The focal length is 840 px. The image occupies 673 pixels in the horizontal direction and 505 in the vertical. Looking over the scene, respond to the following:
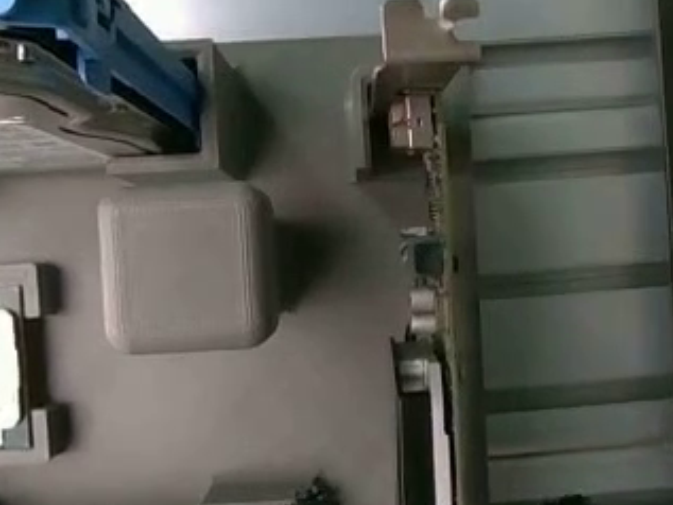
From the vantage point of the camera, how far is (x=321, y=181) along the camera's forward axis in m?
0.284

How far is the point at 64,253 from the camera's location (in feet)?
0.940

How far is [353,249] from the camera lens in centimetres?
28.3

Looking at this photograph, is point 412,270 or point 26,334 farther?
point 26,334

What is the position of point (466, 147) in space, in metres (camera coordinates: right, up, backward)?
(0.044, 0.036, -0.284)

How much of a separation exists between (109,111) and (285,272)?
0.106 meters

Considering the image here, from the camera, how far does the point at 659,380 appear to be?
0.281 metres

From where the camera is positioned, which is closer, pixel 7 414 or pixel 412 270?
pixel 412 270

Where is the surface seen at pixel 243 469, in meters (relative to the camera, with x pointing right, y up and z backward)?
(-0.031, -0.074, -0.284)

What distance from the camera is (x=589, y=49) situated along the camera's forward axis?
0.284 m

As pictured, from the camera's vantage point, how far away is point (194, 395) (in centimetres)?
28.5

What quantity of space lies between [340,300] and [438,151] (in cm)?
9.2

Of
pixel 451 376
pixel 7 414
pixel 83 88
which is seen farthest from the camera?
pixel 7 414

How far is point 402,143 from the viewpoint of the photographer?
23.0cm

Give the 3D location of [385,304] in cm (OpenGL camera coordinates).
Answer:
(1.7, -1.8, -28.3)

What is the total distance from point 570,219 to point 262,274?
0.167 metres

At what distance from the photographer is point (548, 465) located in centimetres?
28.3

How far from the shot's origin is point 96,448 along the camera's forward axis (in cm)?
28.7

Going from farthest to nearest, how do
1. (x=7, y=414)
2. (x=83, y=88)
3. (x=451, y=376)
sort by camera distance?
(x=7, y=414), (x=451, y=376), (x=83, y=88)

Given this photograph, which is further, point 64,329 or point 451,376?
point 64,329

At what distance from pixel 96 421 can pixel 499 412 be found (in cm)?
13.7

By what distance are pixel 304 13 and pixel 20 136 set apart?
0.391 feet

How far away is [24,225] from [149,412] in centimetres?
7.5
